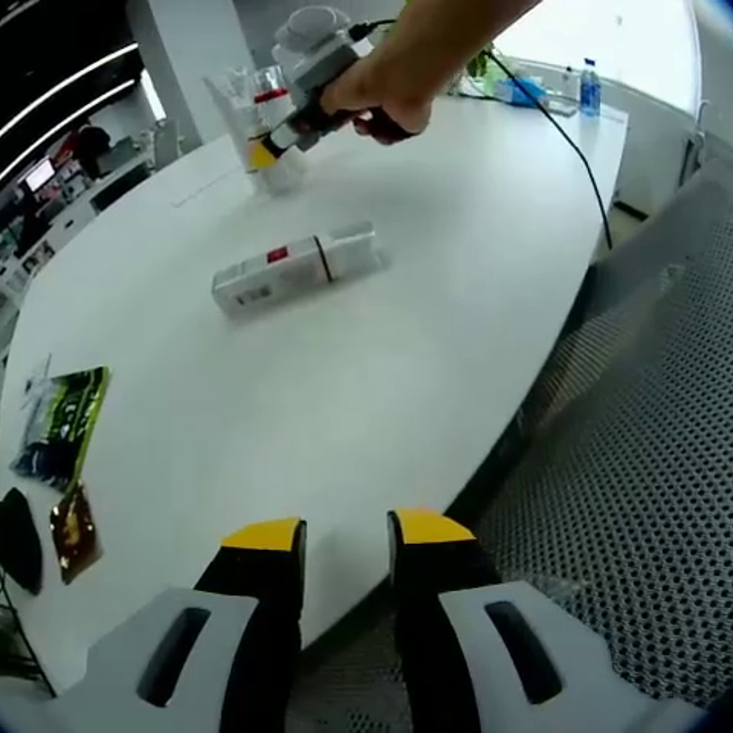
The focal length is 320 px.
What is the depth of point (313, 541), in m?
0.128
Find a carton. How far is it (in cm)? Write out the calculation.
Position in the image: (298, 269)
Opposite edges: (286, 242), (303, 292)
Apparent size = sqrt((303 - 286)^2 + (292 - 242)^2) = 53 px
Real size: about 3.7 cm
Depth = focal length * real size / apparent size = 320 * 3.7 / 53 = 22.3 cm
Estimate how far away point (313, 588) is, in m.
0.115
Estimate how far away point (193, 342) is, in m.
0.219
